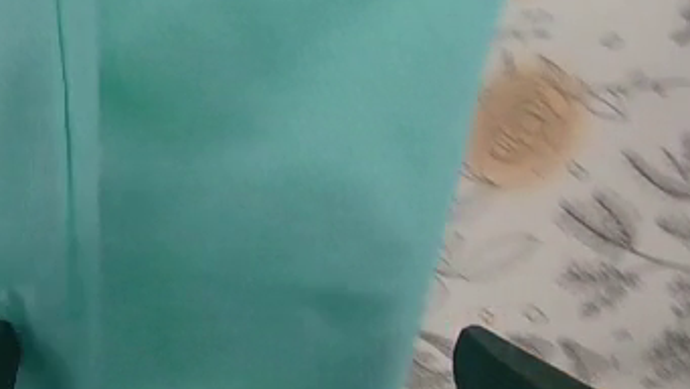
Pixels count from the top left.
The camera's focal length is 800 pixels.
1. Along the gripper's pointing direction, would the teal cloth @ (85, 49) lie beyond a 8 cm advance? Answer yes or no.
no
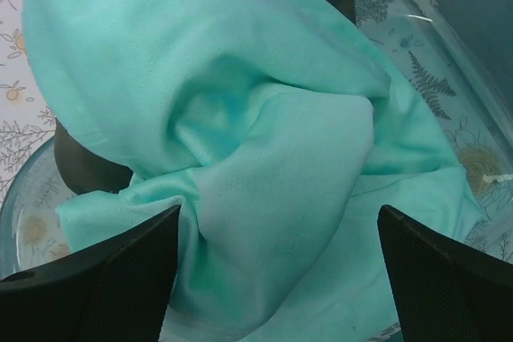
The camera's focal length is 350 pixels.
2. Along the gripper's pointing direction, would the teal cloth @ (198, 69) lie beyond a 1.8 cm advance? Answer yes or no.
yes
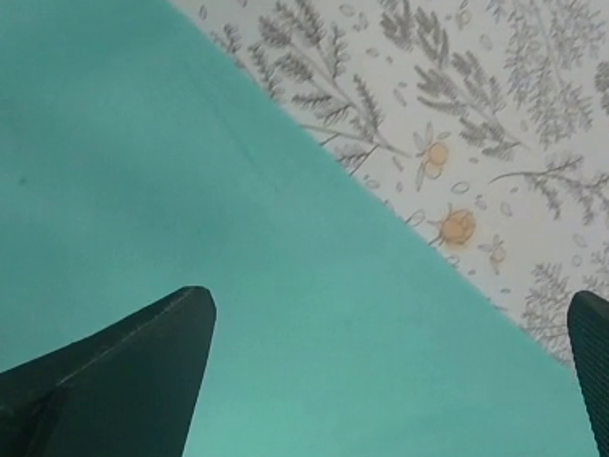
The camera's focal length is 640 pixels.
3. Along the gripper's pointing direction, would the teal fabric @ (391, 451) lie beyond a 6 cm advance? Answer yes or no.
no
